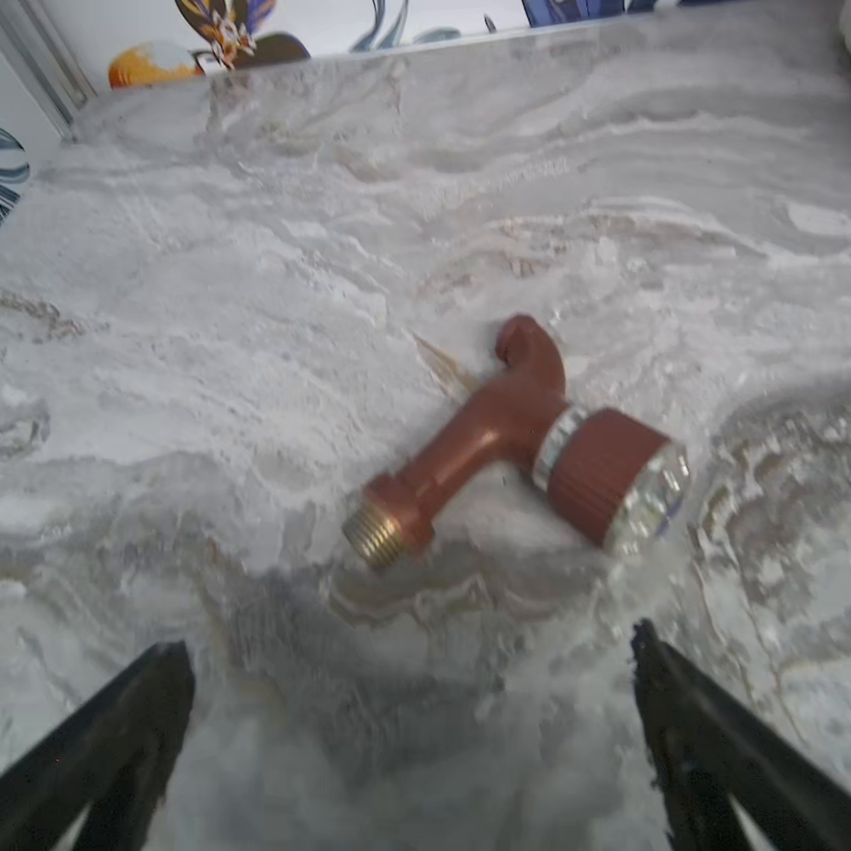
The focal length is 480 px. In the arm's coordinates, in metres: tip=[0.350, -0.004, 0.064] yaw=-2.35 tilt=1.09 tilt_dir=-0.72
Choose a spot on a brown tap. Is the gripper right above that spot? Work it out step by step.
Brown tap: at (515, 442)
Where the gripper would land: (433, 703)
Offset right in the image: about 0.032 m
Offset up in the image: about 0.069 m
Image right, in the arm's axes = (cos(yaw), sin(yaw)) = (cos(-2.35), sin(-2.35)) = (-0.703, -0.711)
Image up, in the arm's axes = (-sin(yaw), cos(yaw)) = (0.711, -0.703)
Move = offset right * image right + offset up * image up = 0.032 * (-0.703, -0.711) + 0.069 * (0.711, -0.703) = (0.027, -0.071) m
New position = tip + move = (0.350, -0.004) + (0.027, -0.071) = (0.377, -0.075) m
Length of the move = sqrt(0.027^2 + (-0.071)^2) = 0.076 m
Lined up (within 0.02 m)? 0.076 >= 0.02, so no
